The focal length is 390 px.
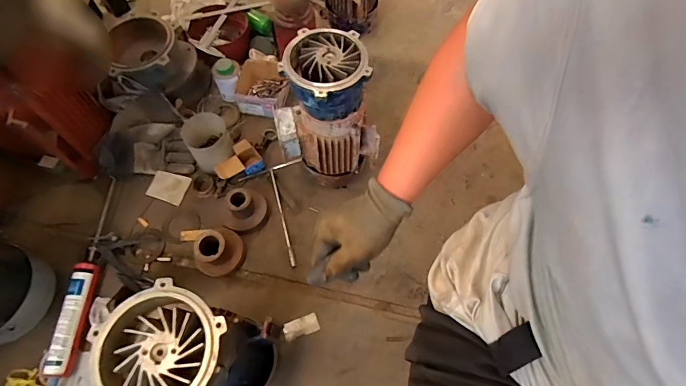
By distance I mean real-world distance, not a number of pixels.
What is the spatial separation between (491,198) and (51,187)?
1207mm

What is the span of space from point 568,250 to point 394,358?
0.695 meters

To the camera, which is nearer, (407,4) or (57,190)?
(57,190)

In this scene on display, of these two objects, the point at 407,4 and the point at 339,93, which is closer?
the point at 339,93

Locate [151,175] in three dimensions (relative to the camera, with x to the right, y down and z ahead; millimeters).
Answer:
(-545, -50, 1100)

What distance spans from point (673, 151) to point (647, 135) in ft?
0.040

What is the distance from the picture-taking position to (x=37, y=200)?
1.023 metres

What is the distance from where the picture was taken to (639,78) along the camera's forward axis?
175mm

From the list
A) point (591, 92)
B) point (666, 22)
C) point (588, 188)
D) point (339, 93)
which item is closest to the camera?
point (666, 22)

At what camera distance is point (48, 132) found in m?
0.927

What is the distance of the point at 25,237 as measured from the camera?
0.974 meters

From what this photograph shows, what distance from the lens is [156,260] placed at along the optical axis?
0.986 meters

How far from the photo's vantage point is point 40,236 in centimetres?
99.5

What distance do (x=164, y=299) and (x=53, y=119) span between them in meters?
0.656

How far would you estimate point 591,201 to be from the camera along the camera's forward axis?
221 mm

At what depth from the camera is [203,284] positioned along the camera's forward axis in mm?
952

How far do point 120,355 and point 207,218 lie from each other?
1.884 ft

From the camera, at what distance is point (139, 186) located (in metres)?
1.082

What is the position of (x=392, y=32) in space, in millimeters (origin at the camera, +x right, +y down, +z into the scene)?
(182, -588, 1426)

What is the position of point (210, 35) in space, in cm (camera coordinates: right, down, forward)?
(-42.9, -50.7, 125.3)

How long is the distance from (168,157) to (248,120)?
0.258 meters

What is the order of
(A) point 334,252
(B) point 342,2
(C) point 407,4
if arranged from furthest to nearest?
(C) point 407,4, (B) point 342,2, (A) point 334,252

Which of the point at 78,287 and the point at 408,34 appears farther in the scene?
the point at 408,34
